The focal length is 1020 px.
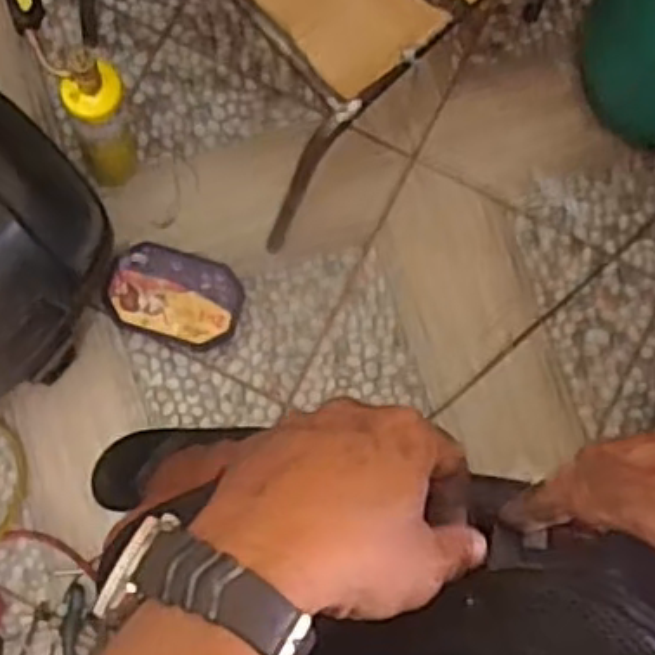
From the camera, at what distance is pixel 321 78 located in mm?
1072

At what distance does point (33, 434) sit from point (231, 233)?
1.287ft

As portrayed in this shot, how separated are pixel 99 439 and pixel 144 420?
6.6 cm

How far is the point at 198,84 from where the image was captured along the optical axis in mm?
1461

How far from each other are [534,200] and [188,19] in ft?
1.813

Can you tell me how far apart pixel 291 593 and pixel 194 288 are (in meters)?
1.014

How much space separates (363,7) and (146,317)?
0.484 metres

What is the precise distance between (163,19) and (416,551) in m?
1.242

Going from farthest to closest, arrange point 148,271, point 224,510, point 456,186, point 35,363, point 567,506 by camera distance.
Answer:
point 456,186, point 148,271, point 35,363, point 567,506, point 224,510

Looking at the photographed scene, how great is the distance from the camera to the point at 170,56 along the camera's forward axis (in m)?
1.466

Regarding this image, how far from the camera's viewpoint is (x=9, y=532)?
4.222ft

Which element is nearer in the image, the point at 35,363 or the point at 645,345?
the point at 35,363

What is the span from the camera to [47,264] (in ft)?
3.830

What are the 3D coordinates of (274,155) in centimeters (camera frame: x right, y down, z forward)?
(-7.7, -23.9, 144.8)

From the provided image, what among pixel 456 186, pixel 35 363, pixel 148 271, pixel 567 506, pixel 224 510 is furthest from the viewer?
pixel 456 186

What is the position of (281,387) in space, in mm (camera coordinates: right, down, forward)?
(-65, 83, 1399)

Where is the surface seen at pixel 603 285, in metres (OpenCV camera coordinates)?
(0.374, -0.055, 1.468)

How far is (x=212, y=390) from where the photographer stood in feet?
4.558

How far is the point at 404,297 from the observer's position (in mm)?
1431

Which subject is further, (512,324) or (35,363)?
(512,324)

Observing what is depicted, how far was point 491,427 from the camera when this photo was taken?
1417 mm

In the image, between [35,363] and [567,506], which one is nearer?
[567,506]

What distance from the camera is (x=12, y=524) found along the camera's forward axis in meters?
1.294
